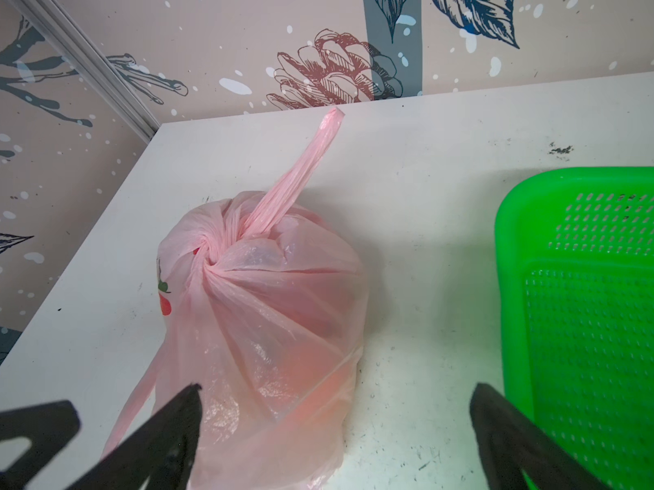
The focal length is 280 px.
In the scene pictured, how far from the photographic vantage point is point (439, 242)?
33.9 cm

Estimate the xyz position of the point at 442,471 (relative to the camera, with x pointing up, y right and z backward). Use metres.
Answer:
(-0.185, 0.101, -0.238)

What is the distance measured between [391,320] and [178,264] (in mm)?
220

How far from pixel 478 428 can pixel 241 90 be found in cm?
64.0

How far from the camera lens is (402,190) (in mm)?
391

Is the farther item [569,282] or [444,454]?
[569,282]

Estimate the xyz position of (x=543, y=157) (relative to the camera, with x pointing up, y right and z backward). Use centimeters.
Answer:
(11.0, 29.1, -35.5)

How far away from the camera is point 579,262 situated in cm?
27.8

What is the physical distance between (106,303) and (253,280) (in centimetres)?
36.5

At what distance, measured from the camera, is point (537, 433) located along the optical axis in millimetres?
69

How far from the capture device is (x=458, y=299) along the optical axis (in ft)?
0.99

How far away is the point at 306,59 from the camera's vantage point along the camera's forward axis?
0.49m

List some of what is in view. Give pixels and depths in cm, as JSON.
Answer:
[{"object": "bag", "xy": [270, 323], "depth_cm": 20.3}, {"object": "fruit", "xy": [315, 395], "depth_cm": 20.6}]

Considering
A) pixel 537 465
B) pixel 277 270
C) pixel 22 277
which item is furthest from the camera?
pixel 22 277

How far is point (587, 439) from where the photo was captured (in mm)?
218

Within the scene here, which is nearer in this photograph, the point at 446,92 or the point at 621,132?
the point at 621,132

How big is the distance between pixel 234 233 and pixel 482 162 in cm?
34.4

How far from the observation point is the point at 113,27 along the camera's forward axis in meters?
0.52
